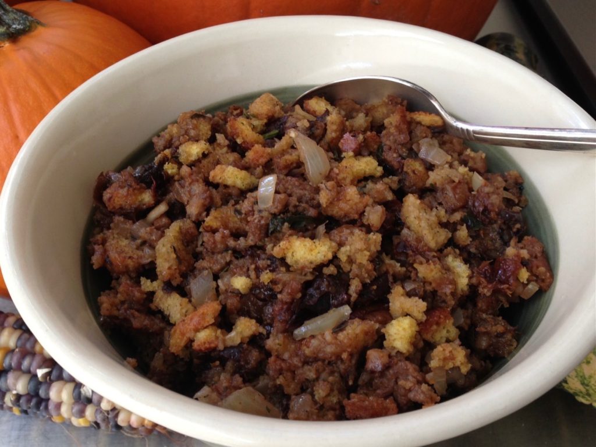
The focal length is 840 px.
At full length, the stuffing crumb seen at [305, 251] measures close to 2.7 centimetres.
In reality, the bowl interior is 20.8 centimetres wide.
The real-world length of the cornbread stuffing comes to approximately 19.5 centimetres.
The estimated length of the light brown crouton seen at [176, 251] is 2.8 centimetres.
The true width of the light brown crouton seen at [176, 251] is 1.6 centimetres.
